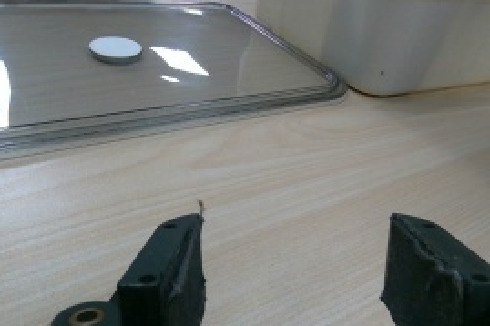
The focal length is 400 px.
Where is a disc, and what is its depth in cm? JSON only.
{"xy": [115, 48], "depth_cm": 27.5}
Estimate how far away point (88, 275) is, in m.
0.142
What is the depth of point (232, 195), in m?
0.191
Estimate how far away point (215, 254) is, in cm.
16.2
